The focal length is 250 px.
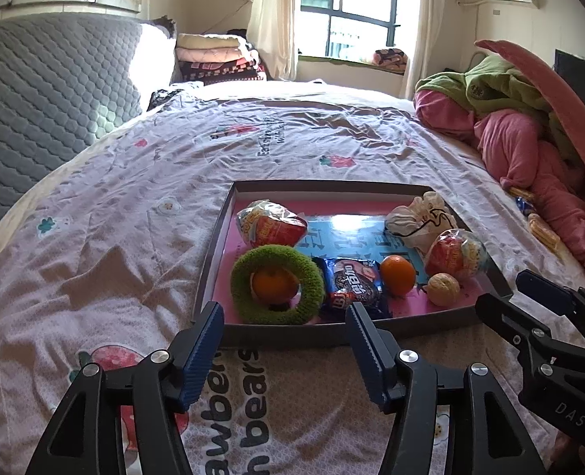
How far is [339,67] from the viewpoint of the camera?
2.289 m

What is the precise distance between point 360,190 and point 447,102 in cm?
78.4

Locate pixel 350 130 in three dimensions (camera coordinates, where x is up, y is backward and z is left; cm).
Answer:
(28.6, -62.1, -15.5)

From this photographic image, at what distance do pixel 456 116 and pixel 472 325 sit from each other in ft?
2.913

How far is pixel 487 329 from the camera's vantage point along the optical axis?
0.190m

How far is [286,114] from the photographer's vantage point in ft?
2.225

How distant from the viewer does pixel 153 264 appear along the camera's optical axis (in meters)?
0.247

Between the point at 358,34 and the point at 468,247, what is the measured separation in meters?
3.701

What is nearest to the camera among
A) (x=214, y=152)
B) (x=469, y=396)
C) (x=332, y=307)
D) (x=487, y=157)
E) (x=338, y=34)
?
(x=469, y=396)

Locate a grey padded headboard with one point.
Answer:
(38, 100)

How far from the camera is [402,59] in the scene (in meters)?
2.190

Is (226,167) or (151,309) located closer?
(151,309)

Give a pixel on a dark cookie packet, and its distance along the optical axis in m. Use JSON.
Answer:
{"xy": [353, 284], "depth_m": 0.202}

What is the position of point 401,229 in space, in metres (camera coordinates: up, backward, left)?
(0.009, -0.275, -0.127)

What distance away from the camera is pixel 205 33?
1785mm

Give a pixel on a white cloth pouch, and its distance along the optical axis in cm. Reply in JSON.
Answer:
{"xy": [420, 217], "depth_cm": 27.6}

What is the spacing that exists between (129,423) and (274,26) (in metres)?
2.779

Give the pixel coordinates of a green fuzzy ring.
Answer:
(312,284)

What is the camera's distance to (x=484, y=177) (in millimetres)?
523

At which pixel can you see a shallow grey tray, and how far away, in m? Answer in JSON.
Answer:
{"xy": [214, 243], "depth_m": 0.243}

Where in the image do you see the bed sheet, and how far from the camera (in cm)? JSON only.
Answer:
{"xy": [128, 227], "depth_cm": 26.9}

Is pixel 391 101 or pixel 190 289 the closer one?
pixel 190 289

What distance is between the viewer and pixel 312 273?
181 mm
